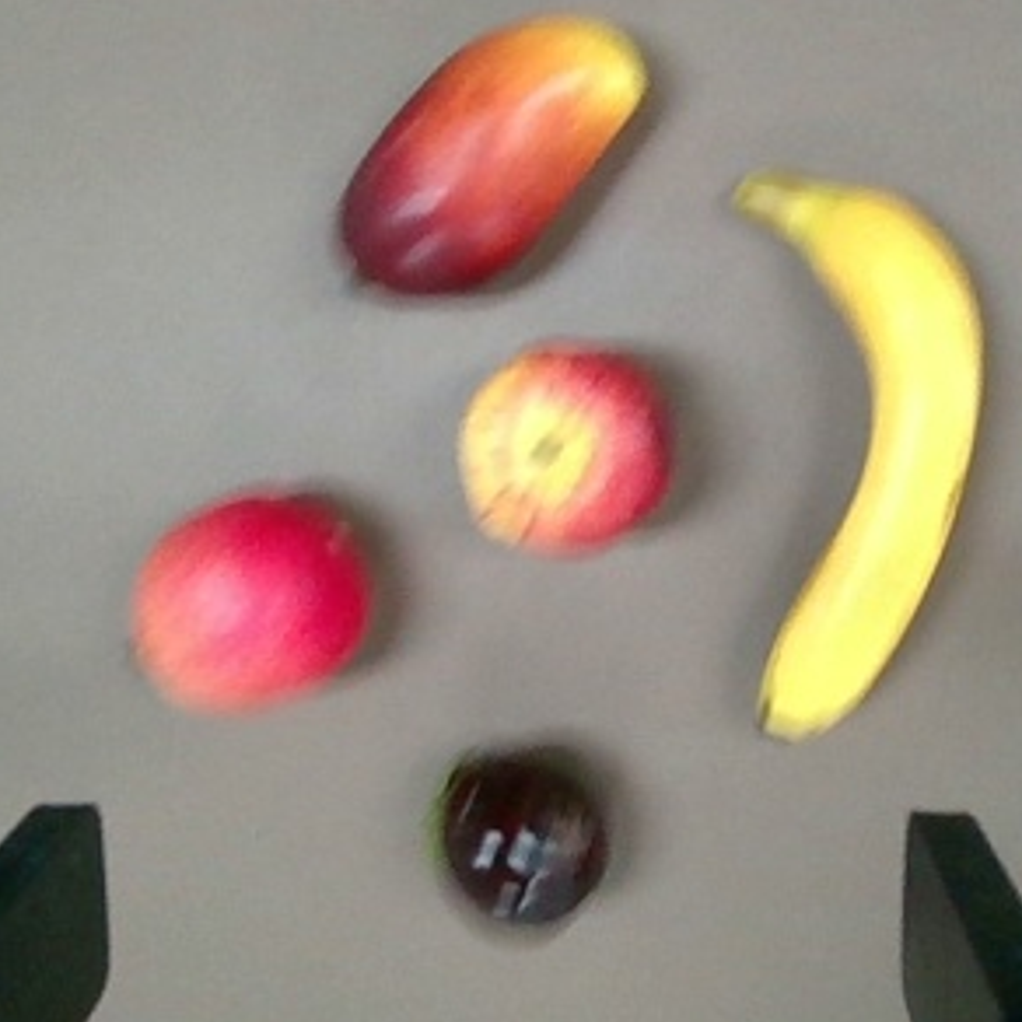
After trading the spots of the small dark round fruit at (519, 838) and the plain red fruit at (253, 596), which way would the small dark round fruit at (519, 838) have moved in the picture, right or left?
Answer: Left.
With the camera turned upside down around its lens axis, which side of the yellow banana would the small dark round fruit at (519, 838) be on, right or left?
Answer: Right.
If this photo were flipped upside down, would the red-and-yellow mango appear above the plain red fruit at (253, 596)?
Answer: No.
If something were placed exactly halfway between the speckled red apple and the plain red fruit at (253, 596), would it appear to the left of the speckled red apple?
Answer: Yes.
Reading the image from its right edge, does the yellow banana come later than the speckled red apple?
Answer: No.
